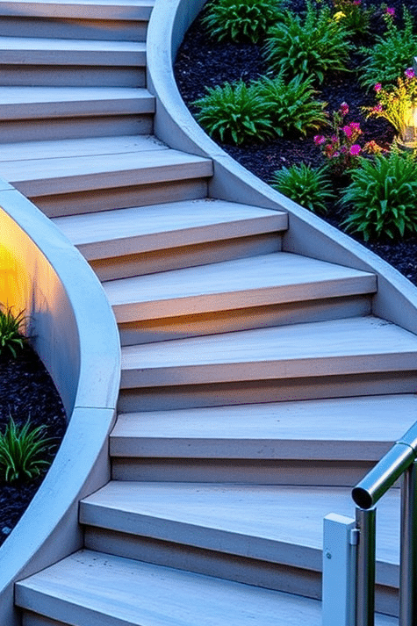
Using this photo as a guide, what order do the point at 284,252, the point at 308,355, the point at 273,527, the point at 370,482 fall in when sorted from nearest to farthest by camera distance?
the point at 370,482 → the point at 273,527 → the point at 308,355 → the point at 284,252

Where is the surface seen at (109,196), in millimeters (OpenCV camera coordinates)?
(-506, -596, 6652)

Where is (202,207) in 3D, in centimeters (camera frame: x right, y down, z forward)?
(-3, -54, 672)

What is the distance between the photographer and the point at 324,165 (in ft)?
22.6

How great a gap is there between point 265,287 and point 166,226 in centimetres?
70

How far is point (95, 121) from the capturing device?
7.38m

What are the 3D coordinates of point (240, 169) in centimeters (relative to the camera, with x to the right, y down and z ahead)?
(17, -76, 687)

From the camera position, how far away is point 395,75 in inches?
288

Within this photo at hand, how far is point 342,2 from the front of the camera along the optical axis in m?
7.90

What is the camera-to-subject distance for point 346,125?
713cm

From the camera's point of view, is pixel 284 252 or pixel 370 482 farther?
pixel 284 252

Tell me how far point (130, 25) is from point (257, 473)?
386cm

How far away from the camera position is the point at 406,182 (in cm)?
644

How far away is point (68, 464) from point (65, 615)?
0.62 meters

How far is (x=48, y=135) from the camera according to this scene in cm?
729

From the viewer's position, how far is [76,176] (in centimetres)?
652

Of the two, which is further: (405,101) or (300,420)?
(405,101)

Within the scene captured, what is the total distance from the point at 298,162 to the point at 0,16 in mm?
2321

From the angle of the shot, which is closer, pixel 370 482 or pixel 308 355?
pixel 370 482

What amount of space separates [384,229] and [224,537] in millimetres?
2318

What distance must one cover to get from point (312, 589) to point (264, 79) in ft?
12.3

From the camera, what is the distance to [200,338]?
5865 mm

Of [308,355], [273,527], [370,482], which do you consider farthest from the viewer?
[308,355]
